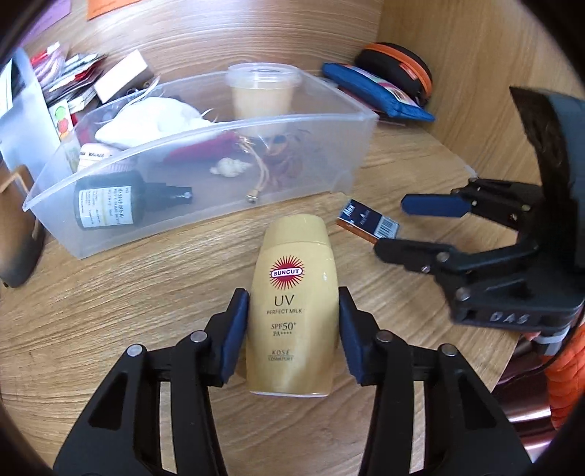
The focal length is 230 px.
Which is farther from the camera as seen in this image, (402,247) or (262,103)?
(262,103)

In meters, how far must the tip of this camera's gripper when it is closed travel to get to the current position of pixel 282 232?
0.038

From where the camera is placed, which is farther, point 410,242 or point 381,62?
point 381,62

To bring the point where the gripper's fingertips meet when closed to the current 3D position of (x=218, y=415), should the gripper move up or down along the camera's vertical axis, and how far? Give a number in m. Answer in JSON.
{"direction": "down", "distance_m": 0.058}

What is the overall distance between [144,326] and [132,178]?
0.089 m

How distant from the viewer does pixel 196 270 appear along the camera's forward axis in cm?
13.6

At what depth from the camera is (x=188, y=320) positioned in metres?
0.116

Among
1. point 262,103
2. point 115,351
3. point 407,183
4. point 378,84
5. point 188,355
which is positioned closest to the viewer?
point 188,355

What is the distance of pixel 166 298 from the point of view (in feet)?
0.400

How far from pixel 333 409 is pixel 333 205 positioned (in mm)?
150

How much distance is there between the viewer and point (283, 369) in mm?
83

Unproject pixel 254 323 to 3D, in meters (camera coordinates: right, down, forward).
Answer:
(-0.018, 0.042, 0.102)

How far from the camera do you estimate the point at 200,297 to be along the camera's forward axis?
0.126 metres

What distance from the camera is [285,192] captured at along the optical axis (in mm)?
170

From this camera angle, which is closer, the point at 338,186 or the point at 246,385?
the point at 246,385

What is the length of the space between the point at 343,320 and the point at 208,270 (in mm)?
89

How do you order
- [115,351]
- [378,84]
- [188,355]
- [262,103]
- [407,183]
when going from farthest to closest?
[378,84], [407,183], [262,103], [115,351], [188,355]

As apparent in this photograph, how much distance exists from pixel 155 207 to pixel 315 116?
11.7 cm

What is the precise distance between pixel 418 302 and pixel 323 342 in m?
0.086

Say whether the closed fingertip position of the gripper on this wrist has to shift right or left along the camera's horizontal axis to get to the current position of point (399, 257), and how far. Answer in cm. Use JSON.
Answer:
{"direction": "right", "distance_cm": 6.7}

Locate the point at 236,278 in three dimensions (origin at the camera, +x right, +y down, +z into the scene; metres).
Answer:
(-0.036, 0.026, 0.137)

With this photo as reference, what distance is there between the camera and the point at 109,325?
103 millimetres

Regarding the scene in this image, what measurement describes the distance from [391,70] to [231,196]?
0.338 meters

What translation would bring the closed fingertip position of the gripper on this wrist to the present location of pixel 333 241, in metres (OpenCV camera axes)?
(0.030, -0.031, 0.031)

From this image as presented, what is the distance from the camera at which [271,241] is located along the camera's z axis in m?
0.132

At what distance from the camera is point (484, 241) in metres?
0.181

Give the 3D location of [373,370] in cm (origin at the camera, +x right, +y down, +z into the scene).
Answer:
(2.8, 4.6, 6.4)
